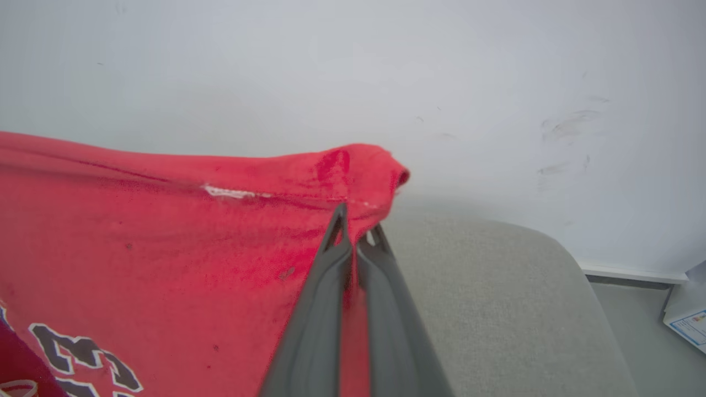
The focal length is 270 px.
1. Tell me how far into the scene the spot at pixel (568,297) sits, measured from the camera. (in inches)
The depth is 13.6 in.
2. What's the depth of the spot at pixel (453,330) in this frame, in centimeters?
I'd say 30.2 cm.
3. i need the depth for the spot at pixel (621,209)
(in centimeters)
Roughly 53.8 cm from the viewpoint.
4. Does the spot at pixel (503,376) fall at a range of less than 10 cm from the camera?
No
